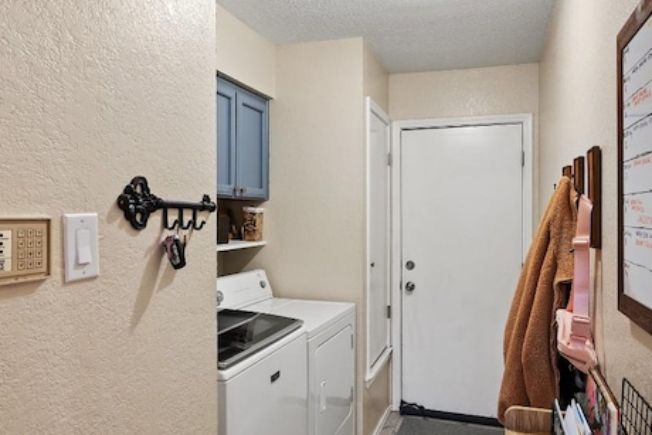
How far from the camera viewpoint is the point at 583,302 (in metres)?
1.49

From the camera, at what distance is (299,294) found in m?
2.91

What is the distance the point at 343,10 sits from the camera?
2.43m

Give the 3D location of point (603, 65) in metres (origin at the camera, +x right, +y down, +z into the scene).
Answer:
(0.77, -0.42, 1.41)

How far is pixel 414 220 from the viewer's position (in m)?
3.47

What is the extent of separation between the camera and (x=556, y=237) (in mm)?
1675

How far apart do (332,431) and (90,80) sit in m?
1.98

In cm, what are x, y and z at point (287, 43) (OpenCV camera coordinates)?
(-23, -100, 288)

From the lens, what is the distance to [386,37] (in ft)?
9.15

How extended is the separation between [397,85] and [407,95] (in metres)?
0.10

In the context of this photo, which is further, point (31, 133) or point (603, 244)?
point (603, 244)

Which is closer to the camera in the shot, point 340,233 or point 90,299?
point 90,299

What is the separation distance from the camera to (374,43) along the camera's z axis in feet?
9.45

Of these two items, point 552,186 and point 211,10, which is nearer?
point 211,10

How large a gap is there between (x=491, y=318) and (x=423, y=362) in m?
0.56

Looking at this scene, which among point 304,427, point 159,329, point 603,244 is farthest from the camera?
point 304,427

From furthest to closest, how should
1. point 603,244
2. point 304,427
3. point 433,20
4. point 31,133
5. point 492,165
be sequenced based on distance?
point 492,165
point 433,20
point 304,427
point 603,244
point 31,133

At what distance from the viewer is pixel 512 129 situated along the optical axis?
3299mm

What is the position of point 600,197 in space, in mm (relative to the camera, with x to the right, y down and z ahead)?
(765, -55, 1399)

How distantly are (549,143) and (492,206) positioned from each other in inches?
28.7

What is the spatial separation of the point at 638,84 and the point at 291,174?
2076 millimetres

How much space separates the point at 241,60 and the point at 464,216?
1779 millimetres

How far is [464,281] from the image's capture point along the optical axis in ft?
11.1
